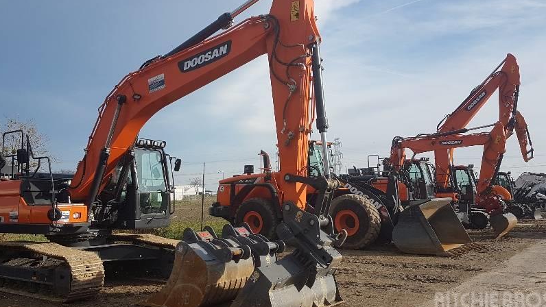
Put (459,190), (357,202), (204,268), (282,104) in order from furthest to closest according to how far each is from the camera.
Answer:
1. (459,190)
2. (357,202)
3. (282,104)
4. (204,268)

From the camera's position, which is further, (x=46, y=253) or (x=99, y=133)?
(x=99, y=133)

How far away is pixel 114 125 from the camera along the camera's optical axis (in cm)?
798

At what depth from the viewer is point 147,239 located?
8.38 metres

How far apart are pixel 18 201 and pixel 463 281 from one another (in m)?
6.78

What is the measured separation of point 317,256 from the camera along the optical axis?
18.9 feet

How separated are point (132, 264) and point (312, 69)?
4.59 meters

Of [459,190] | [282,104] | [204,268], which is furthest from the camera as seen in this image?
[459,190]

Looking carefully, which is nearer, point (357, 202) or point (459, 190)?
point (357, 202)

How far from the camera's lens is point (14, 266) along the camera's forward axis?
741cm

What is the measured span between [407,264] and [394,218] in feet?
9.59

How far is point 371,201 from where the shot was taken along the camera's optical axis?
487 inches

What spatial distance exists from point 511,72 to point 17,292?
17.4m

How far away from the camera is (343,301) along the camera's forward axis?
21.4 feet

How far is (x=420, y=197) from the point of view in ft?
51.8

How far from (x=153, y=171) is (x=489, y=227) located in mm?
13597

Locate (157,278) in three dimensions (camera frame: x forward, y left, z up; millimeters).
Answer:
(8502, 1904, -2060)

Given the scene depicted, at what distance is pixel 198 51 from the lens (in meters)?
7.63

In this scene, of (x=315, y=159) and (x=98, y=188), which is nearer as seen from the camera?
(x=98, y=188)

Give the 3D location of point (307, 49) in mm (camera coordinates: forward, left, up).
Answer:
(6899, -459, 1382)

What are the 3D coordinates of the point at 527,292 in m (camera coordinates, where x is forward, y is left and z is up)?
(6.98, -3.35, -1.84)

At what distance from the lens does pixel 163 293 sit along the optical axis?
620 cm

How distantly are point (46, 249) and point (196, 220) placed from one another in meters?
17.0
